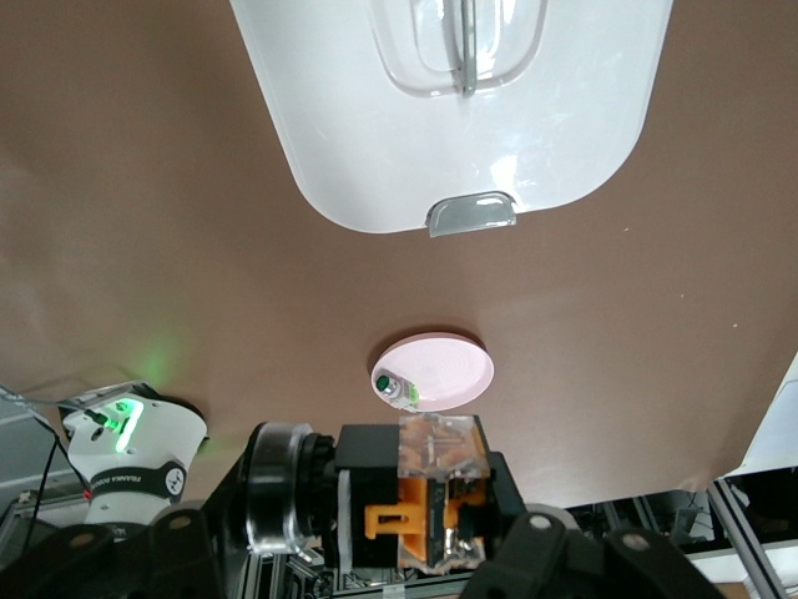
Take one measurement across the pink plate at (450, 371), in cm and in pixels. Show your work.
Real size ≈ 18.0 cm
Edge pixels: (372, 372), (493, 372)
Size in the image = 493 − 372 = 121 px
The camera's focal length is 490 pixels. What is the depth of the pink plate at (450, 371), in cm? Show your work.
Depth = focal length × real size ÷ size in the image = 490 × 18.0 ÷ 121 = 72.9 cm
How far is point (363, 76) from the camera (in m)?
0.277
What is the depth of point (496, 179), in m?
0.331
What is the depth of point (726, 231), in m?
0.575
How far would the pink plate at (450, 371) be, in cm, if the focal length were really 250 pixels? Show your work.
Depth = focal length × real size ÷ size in the image = 250 × 18.0 ÷ 121 = 37.2 cm
